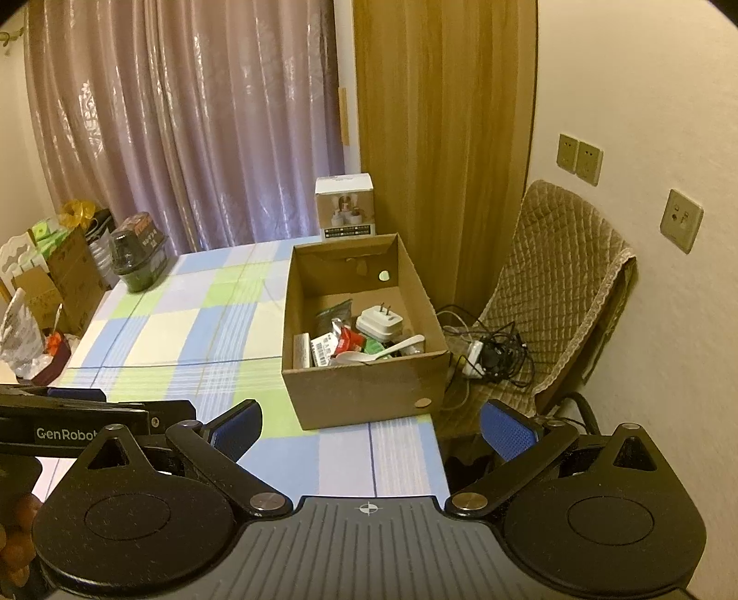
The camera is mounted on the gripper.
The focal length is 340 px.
From the camera's point of view, how much farther is the surface at (508,219) than the cardboard box at (364,393)?
Options: 95.0 centimetres | 55.0 centimetres
55.0 centimetres
Guess how far the surface at (278,69) is from the lens.
Options: 126.6 centimetres | 84.0 centimetres
126.6 centimetres
So how far away from us is the surface at (87,248) in this picture?
Options: 127.2 centimetres | 84.1 centimetres | 55.6 centimetres | 192.4 centimetres
127.2 centimetres
Guess how far the surface at (442,306) is from the lens.
Options: 70.0 centimetres | 119.3 centimetres | 41.1 centimetres
119.3 centimetres
For the log: distance between the surface at (144,90) and the cardboard box at (364,393)?
Options: 174.7 centimetres | 53.9 centimetres | 97.0 centimetres
174.7 centimetres
Depth to the surface at (354,283), please.
Options: 209.0 centimetres | 73.0 centimetres | 123.5 centimetres | 353.6 centimetres
73.0 centimetres
Report the depth value at the surface at (387,103).
Options: 50.7 centimetres | 34.4 centimetres | 74.6 centimetres
74.6 centimetres
Looking at this photo, what's the depth of the surface at (144,90)?
Options: 201.3 centimetres | 112.9 centimetres | 35.5 centimetres | 63.3 centimetres
112.9 centimetres
